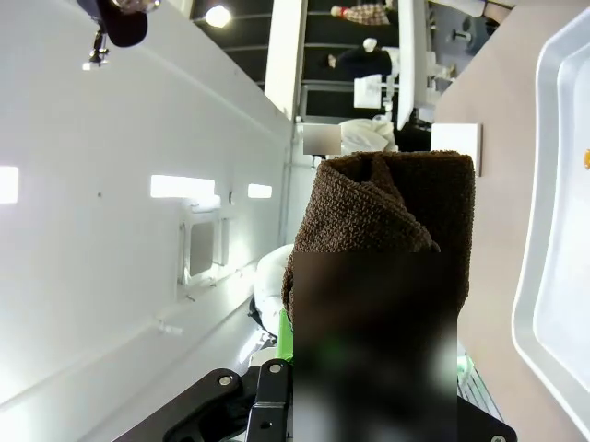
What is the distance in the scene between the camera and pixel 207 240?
343.2cm

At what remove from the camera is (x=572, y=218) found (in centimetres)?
26.6

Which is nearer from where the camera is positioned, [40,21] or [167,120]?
[40,21]

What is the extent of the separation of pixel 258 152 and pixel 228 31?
2.559 meters

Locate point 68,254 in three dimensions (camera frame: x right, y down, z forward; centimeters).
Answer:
(-138.0, 15.8, 172.7)

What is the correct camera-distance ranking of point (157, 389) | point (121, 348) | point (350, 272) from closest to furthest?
point (350, 272) → point (121, 348) → point (157, 389)

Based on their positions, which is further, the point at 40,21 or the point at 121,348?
the point at 121,348

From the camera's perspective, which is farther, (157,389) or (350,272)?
(157,389)

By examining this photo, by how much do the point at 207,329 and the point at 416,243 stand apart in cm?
368.1

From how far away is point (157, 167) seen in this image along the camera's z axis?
2542mm

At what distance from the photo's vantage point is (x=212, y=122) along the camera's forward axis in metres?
3.339

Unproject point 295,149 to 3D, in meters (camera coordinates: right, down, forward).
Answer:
(0.009, -1.296, 5.417)

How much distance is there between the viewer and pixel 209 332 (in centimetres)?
352.6

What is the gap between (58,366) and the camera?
157.3cm

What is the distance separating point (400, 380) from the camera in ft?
0.249

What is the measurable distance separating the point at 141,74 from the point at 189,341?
2476mm

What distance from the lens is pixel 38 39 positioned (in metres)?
1.258

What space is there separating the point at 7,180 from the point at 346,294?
1.925m

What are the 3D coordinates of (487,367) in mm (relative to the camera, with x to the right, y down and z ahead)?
(308, 223, 445)

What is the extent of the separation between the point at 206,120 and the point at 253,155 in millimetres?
1268

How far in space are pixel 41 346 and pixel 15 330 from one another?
224 millimetres

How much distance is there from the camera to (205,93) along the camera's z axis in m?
3.130

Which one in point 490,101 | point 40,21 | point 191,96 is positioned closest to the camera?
point 490,101
